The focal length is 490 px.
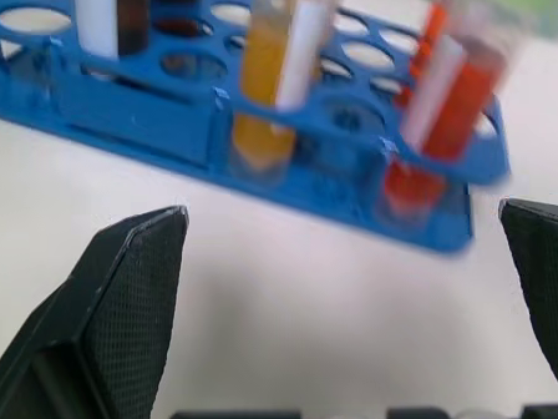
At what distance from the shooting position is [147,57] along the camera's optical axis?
208mm

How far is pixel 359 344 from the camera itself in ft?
0.59

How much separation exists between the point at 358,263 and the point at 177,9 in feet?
0.50

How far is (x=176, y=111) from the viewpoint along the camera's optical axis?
20.9 centimetres

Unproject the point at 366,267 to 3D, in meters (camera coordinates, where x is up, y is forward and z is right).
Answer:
(-0.025, 0.208, 0.038)

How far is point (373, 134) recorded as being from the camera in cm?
20.1

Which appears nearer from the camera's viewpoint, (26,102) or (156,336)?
(156,336)

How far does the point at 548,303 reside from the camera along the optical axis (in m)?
0.08

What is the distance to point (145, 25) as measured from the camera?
207mm

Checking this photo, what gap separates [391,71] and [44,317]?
0.21 m

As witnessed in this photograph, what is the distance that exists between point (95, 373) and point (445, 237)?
189 mm

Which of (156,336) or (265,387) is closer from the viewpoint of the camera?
(156,336)

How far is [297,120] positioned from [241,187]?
4.4 centimetres

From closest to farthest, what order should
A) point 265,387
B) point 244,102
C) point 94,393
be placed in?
point 94,393
point 265,387
point 244,102

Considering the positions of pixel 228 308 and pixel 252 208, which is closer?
pixel 228 308

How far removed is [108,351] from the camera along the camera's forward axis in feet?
0.22

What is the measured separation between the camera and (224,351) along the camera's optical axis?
0.17m

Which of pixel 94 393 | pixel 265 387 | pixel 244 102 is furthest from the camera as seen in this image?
pixel 244 102

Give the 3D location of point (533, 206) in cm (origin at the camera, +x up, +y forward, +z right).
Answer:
(0.1, 8.8, 4.7)

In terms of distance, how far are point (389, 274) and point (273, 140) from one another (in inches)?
3.01

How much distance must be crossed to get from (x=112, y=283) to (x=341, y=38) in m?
0.22

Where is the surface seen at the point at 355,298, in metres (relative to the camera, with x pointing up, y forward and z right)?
(-0.036, 0.195, 0.031)

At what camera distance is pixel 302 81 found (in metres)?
0.20
